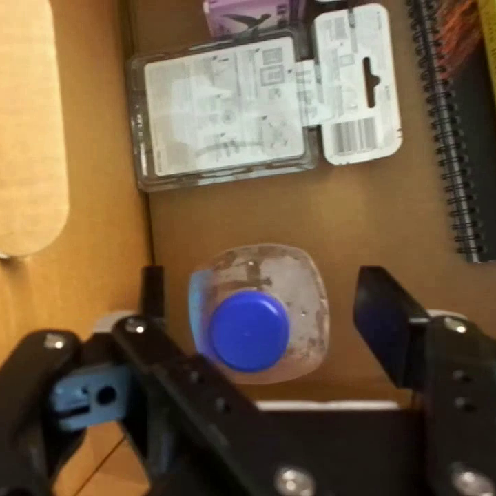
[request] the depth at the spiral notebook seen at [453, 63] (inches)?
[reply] 12.6 in
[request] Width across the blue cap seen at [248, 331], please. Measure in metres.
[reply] 0.030 m
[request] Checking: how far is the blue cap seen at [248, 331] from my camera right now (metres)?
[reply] 0.187 m
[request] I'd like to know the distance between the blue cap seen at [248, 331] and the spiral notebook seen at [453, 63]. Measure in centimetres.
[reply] 25.0 cm
